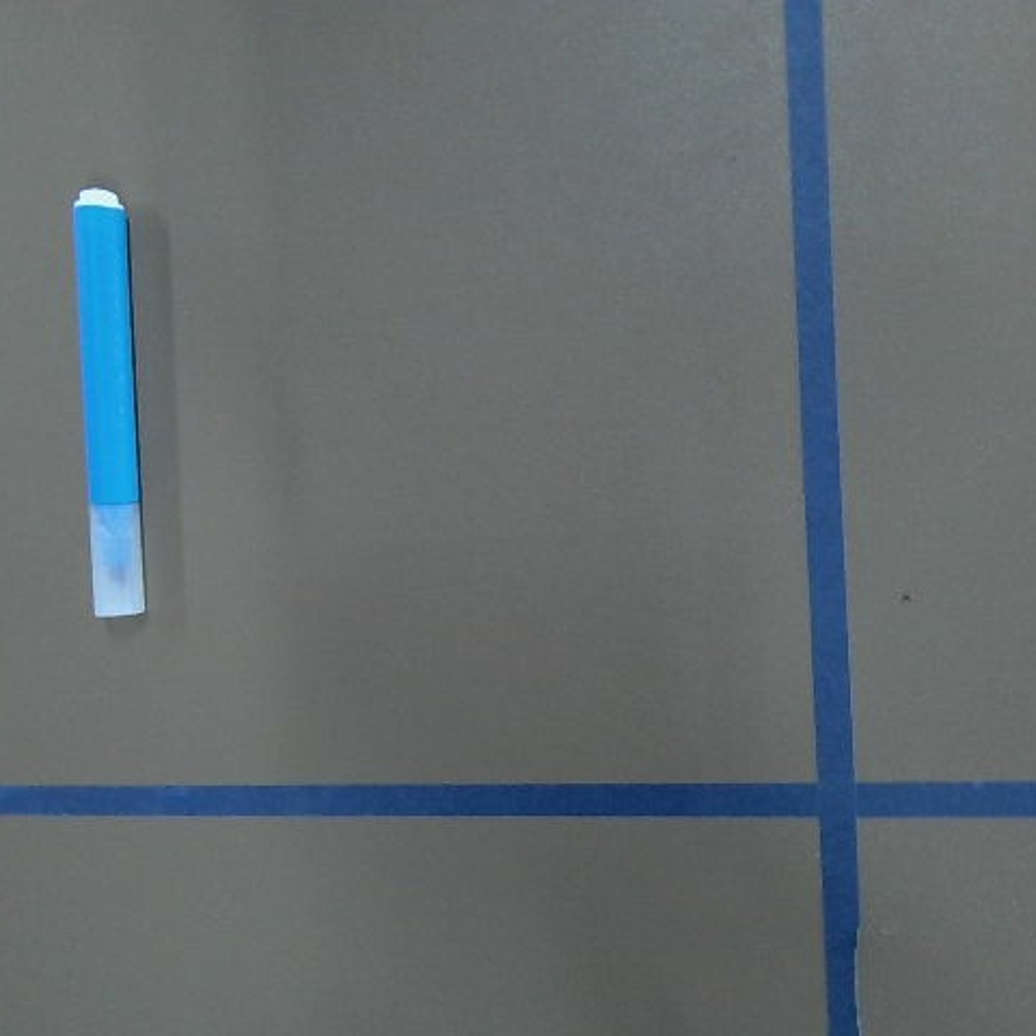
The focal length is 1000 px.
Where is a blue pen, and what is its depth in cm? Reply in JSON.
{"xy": [98, 216], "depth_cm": 31.0}
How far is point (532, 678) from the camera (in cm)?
30.1
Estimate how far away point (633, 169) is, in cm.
29.1
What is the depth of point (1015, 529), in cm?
27.4
